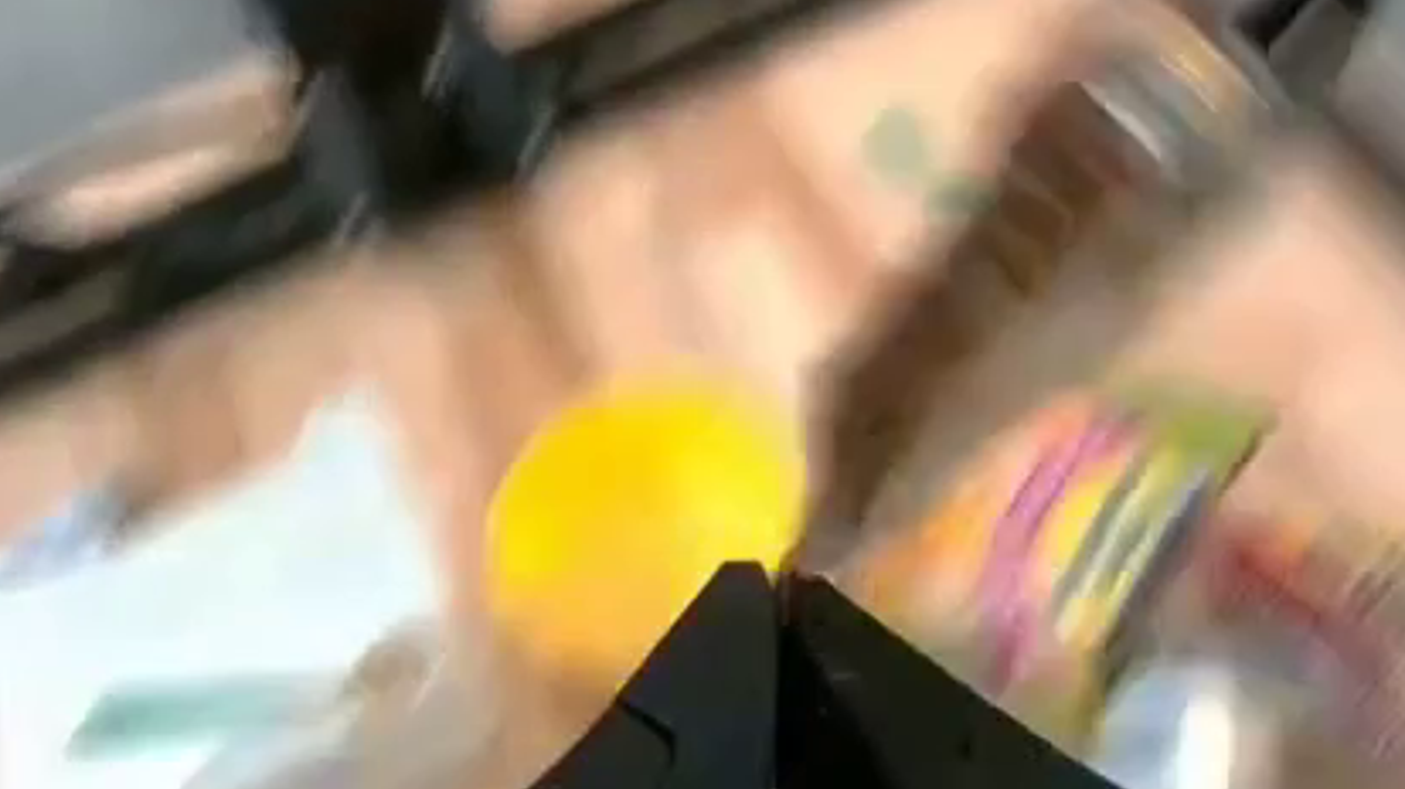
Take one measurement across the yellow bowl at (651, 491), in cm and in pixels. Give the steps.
Actual size ~ 12.9 cm
Opposite edges: (496, 618), (770, 411)
Size in the image = sqrt((770 - 496)**2 + (618 - 411)**2) = 343 px
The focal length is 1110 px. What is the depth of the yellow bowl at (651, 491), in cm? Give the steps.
Distance from the camera = focal length * actual size / size in the image = 1110 * 12.9 / 343 = 41.7 cm
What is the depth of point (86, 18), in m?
2.219
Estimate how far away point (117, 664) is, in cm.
43.5
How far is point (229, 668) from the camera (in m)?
0.417
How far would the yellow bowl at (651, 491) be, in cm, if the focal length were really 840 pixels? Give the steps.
Distance from the camera = focal length * actual size / size in the image = 840 * 12.9 / 343 = 31.6 cm
